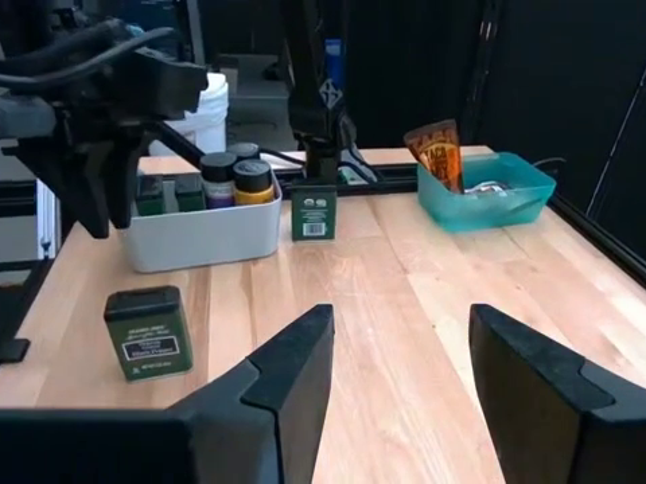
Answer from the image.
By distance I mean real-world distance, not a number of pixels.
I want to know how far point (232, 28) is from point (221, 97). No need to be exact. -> 133 cm
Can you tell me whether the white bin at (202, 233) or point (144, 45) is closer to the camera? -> point (144, 45)
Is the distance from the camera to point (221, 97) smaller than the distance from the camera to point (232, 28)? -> yes
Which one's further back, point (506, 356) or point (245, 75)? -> point (245, 75)
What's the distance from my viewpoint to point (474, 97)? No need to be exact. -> 132 cm
